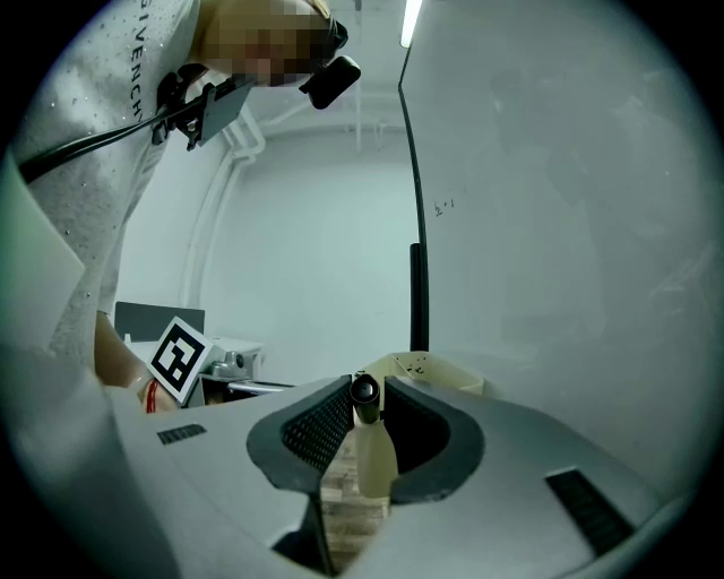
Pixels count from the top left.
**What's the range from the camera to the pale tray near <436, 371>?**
About 0.6 feet.

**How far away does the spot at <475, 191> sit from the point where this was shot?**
About 0.4 feet.

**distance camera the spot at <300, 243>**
About 5.3 feet.

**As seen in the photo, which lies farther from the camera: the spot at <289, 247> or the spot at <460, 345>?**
The spot at <289, 247>.

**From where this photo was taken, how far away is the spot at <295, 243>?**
About 5.3 feet.

